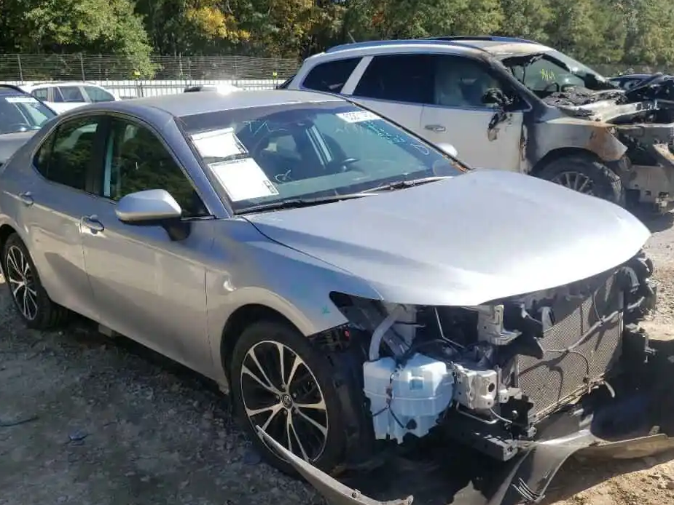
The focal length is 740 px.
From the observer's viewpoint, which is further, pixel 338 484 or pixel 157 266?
pixel 157 266

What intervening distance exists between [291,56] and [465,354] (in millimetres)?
44605

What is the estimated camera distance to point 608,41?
67428 mm

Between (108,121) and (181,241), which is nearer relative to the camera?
(181,241)

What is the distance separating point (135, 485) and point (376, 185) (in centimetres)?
196

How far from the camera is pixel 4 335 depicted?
228 inches

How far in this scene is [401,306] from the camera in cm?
296

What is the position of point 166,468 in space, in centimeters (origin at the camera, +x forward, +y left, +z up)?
(376, 87, -110)

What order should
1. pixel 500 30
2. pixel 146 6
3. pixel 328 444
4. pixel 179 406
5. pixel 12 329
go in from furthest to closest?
pixel 500 30, pixel 146 6, pixel 12 329, pixel 179 406, pixel 328 444

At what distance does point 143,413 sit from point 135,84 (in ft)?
94.7

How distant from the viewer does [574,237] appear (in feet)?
10.6

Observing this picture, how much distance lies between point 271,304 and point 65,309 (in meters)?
2.88

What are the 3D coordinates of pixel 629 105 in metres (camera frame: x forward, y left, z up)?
(8.20, -3.28, 1.65)

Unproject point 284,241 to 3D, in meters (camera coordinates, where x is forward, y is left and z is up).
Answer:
(3.31, 0.23, 0.05)

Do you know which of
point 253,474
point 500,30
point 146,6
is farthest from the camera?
point 500,30

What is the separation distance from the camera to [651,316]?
5246 millimetres

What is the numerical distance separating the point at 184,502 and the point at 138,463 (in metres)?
0.50

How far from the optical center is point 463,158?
8.12m

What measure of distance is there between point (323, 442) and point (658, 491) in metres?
1.55

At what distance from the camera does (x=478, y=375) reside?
2.80 m

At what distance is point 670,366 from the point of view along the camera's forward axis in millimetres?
3679

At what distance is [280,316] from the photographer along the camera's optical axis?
3.30 m

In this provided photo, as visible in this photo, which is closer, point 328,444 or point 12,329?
point 328,444
